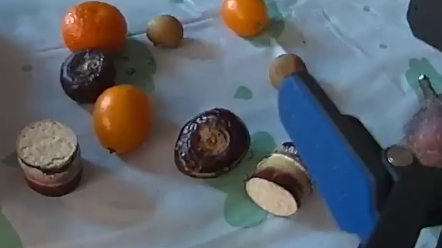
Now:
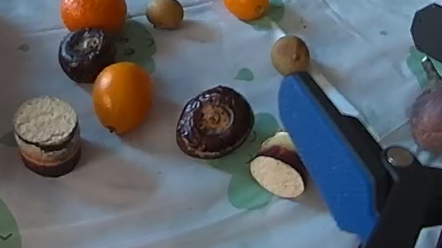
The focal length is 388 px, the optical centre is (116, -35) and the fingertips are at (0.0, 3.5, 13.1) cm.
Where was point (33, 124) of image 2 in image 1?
[35, 148]
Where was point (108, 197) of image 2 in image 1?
[109, 216]
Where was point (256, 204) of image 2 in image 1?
[251, 222]
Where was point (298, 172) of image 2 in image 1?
[291, 193]
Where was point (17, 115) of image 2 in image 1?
[20, 139]
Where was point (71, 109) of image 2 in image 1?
[71, 132]
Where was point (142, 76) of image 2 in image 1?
[141, 98]
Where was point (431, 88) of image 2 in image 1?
[427, 106]
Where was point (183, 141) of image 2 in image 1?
[180, 162]
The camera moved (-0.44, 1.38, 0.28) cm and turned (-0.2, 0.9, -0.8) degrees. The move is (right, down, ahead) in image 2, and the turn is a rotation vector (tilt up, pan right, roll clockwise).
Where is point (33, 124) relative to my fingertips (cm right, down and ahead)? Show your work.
Same point in image 1: (35, 148)
Lens distortion: too large to triangulate
Depth by eye ≈ 17.3 cm
Right of the camera ≈ -4.0 cm
Down from the camera ≈ 7.7 cm
Offset = (right, down, depth) - fingertips = (-4.0, 7.7, 17.3) - (0.0, 3.5, 13.1) = (-4.0, 4.2, 4.2) cm
Would the fingertips close on that exact spot? no
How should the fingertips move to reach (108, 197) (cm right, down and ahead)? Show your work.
Same point in image 1: (109, 216)
Lens distortion: too large to triangulate
Depth by eye ≈ 16.5 cm
Right of the camera ≈ -0.4 cm
Down from the camera ≈ 11.3 cm
Offset = (right, down, depth) - fingertips = (-0.4, 11.3, 16.5) - (0.0, 3.5, 13.1) = (-0.4, 7.8, 3.4) cm
Would the fingertips close on that exact spot? no
